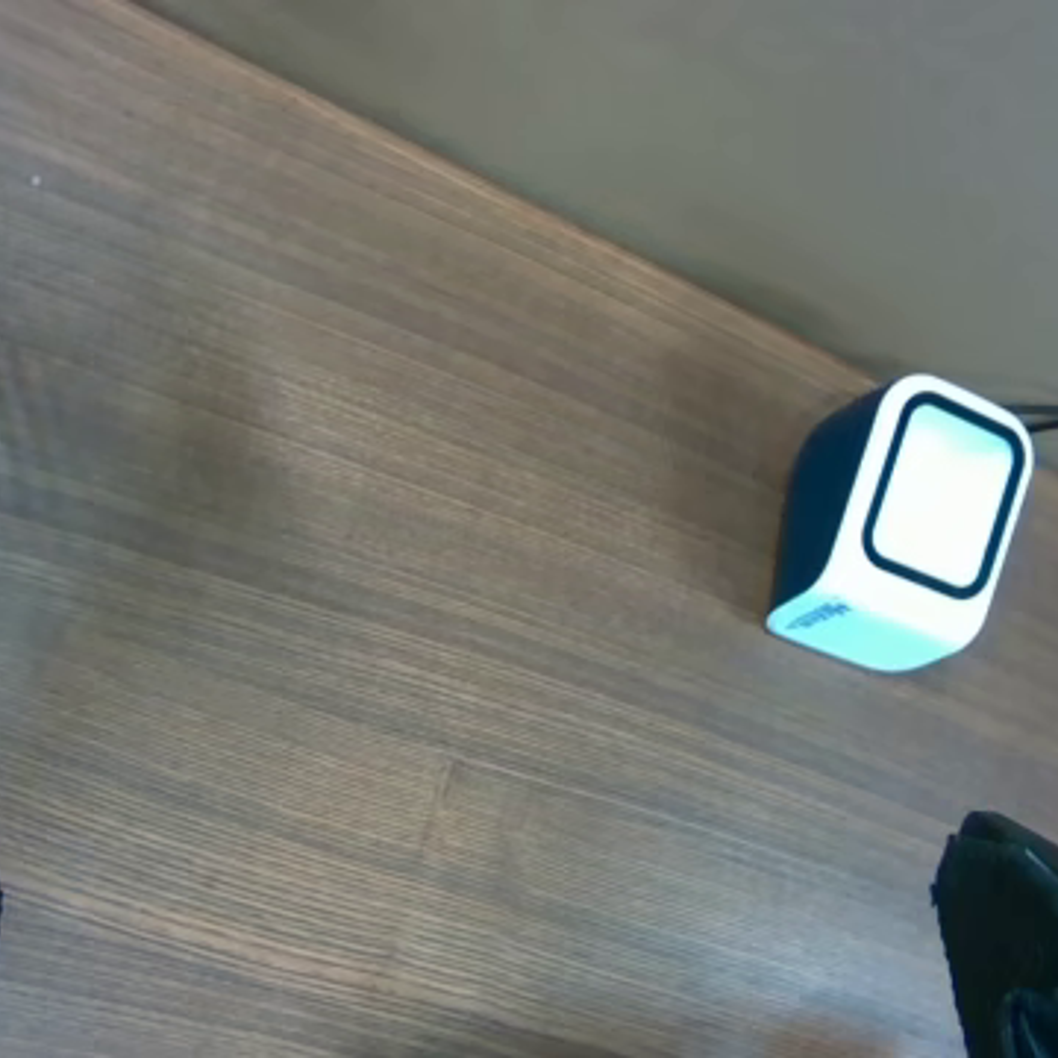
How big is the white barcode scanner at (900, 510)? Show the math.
Physical size ~ 14.1 cm
Edge pixels: (852, 663), (942, 380)
Size in the image = sqrt((942 - 852)**2 + (663 - 380)**2) = 297 px
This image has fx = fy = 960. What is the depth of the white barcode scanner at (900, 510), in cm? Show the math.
Distance = focal length * physical size / size in the image = 960 * 14.1 / 297 = 45.6 cm
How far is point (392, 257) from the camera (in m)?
0.46
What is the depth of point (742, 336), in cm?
51.8
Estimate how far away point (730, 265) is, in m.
0.50
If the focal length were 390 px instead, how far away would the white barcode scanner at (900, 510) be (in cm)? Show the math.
Distance = focal length * physical size / size in the image = 390 * 14.1 / 297 = 18.5 cm
